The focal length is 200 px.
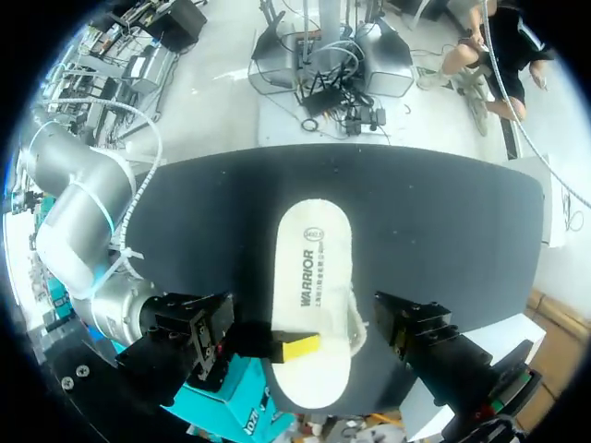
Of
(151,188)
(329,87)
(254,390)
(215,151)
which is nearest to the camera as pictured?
(254,390)

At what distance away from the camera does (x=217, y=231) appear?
323mm

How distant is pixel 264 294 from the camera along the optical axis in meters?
0.33

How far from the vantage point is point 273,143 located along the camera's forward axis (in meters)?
0.94

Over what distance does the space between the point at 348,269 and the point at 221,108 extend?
1.29 m

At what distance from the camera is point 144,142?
1096 mm

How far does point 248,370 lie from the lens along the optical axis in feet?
0.96

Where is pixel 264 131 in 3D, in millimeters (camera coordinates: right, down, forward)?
(-194, -508, 931)

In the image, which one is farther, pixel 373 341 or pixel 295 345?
pixel 373 341

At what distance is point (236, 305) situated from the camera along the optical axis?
1.115 ft

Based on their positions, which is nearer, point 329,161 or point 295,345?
point 295,345

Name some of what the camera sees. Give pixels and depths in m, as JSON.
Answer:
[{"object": "white insole", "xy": [312, 277], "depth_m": 0.166}]

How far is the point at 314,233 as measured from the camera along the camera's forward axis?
0.17m

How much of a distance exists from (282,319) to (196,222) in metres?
0.26

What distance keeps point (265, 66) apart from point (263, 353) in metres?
1.00

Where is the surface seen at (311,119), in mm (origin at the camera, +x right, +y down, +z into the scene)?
(53, -550, 885)

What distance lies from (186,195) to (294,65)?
795mm

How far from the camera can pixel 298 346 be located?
0.15 m
